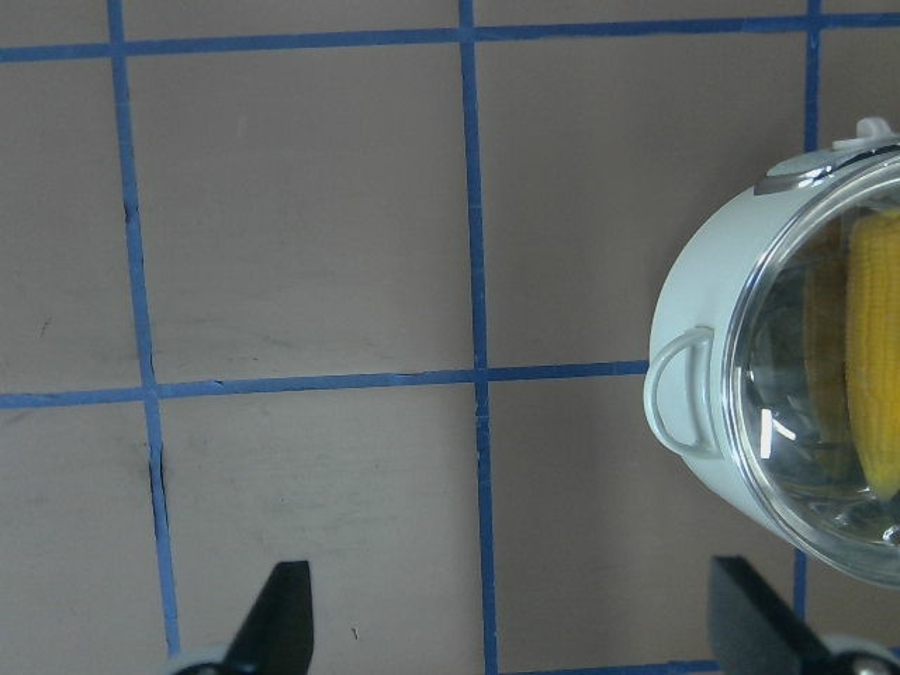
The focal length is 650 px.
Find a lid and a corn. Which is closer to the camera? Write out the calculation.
Lid: pixel (810, 376), depth ≈ 42.7 cm
Corn: pixel (873, 263), depth ≈ 38.7 cm
Comparison: 38.7 < 42.7
Answer: corn
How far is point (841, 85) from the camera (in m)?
0.458
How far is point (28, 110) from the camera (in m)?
0.445
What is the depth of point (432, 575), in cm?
48.8
